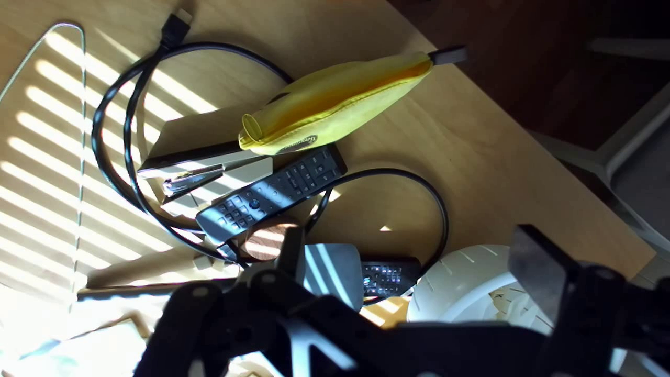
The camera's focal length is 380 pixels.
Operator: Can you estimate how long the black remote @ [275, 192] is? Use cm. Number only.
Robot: 17.9
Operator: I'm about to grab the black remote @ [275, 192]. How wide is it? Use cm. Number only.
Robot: 4.3
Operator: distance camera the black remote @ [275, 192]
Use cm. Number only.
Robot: 44.0
